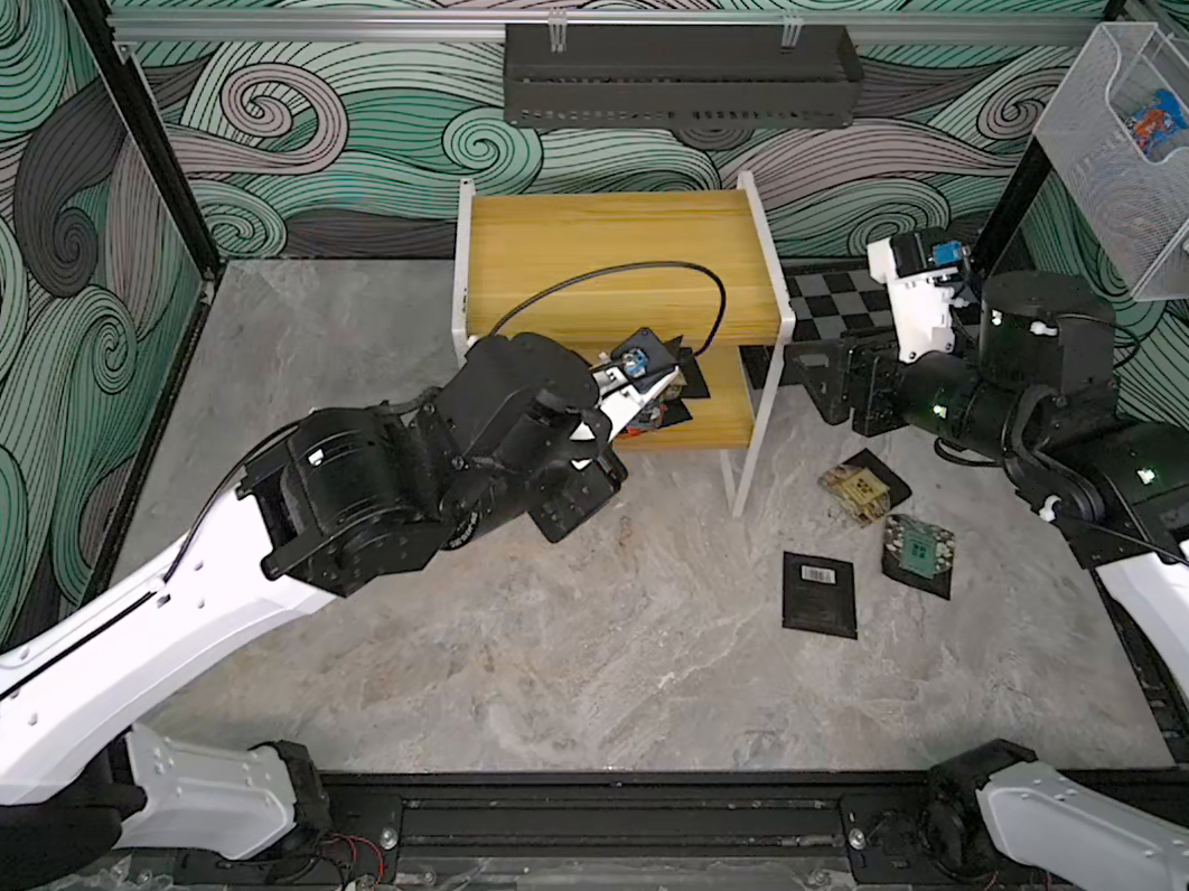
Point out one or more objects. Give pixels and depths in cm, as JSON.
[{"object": "oolong tea bag on shelf top", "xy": [857, 493], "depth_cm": 97.6}, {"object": "jasmine tea bag", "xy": [919, 554], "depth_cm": 92.9}, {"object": "black tea bag with barcode", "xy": [818, 593], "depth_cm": 90.4}]
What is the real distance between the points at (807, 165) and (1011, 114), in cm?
26.7
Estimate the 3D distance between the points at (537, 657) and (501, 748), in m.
0.094
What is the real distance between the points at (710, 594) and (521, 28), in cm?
68.6
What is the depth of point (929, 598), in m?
0.902
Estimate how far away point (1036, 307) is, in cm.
47.1
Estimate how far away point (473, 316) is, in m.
0.727
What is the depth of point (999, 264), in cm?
125.5
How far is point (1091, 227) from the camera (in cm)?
89.1
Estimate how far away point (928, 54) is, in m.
1.025
